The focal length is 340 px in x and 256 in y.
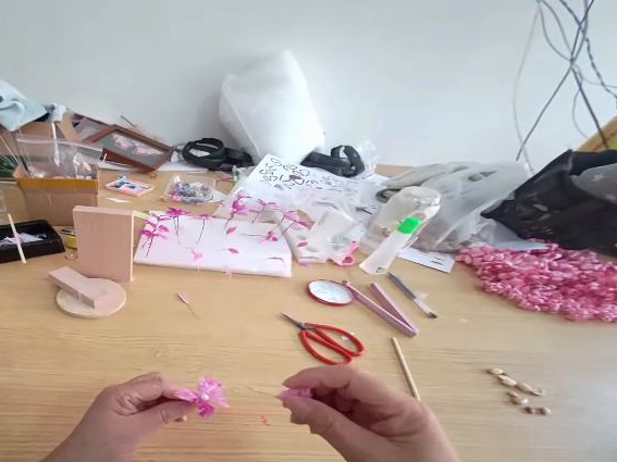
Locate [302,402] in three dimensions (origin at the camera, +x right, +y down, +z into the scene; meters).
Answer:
(-0.001, 0.137, 0.201)

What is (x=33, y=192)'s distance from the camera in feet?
1.614

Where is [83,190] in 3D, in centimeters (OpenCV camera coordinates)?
(-38.7, -10.7, 53.3)

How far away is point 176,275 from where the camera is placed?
1.618 feet

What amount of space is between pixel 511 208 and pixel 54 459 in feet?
3.579

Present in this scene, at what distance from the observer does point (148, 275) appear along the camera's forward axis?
18.65 inches

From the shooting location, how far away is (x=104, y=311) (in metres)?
0.376

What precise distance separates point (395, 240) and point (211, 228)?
0.317 m

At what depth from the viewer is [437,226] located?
89.8 cm

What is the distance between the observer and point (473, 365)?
52.3 cm

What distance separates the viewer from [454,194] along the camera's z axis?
0.908 meters

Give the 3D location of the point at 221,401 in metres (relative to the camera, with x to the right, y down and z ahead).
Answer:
(-0.062, 0.175, 0.239)

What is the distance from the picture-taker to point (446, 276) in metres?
0.759

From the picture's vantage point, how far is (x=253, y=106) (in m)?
1.078
